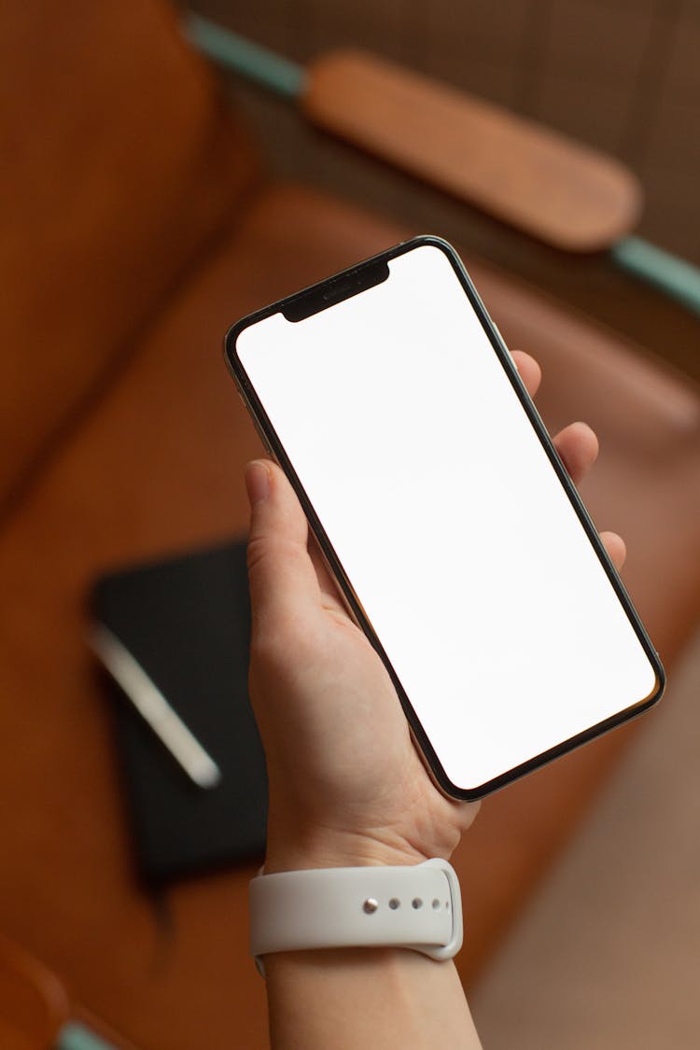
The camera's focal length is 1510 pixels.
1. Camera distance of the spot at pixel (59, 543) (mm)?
1025 millimetres
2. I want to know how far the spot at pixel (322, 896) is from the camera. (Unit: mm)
764 millimetres
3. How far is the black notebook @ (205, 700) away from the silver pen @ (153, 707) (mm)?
34 millimetres
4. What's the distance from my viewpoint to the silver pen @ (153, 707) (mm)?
965 millimetres
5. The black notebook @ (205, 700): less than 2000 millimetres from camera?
yes
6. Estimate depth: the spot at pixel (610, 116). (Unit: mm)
1378 millimetres
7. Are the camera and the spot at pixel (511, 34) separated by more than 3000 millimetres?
no
